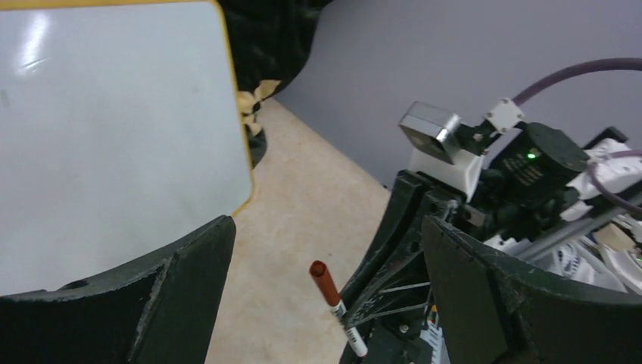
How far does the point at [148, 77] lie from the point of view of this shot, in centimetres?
Around 31.5 centimetres.
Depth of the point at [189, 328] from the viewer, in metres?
Roughly 0.102 metres from the viewpoint.
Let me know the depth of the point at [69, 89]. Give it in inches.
Maybe 9.9 inches.
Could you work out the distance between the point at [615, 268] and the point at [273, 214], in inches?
About 48.4 inches apart.
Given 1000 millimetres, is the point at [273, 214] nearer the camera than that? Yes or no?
Yes.
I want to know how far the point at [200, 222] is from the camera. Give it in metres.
That's 0.412 metres.
